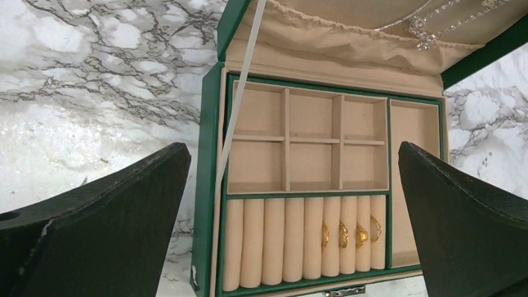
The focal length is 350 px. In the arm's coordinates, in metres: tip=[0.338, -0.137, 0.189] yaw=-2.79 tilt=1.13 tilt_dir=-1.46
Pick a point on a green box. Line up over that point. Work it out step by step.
Green box: at (209, 150)
Spot straight below the gripper: (228, 161)
Offset right in the image ≈ -0.009 m
Offset up in the image ≈ 0.008 m
Image right, in the arm's axes = (cos(yaw), sin(yaw)) = (cos(-2.79), sin(-2.79)) = (-0.939, -0.344)
Image up, in the arm's axes = (-sin(yaw), cos(yaw)) = (0.344, -0.939)
Move = offset right * image right + offset up * image up = -0.009 * (-0.939, -0.344) + 0.008 * (0.344, -0.939) = (0.011, -0.004) m
Target = tip + move = (0.338, -0.137) + (0.011, -0.004) = (0.349, -0.141) m
Distance to move = sqrt(0.011^2 + (-0.004)^2) = 0.012 m
Lined up already (within 0.02 m)? 0.012 < 0.02, so yes
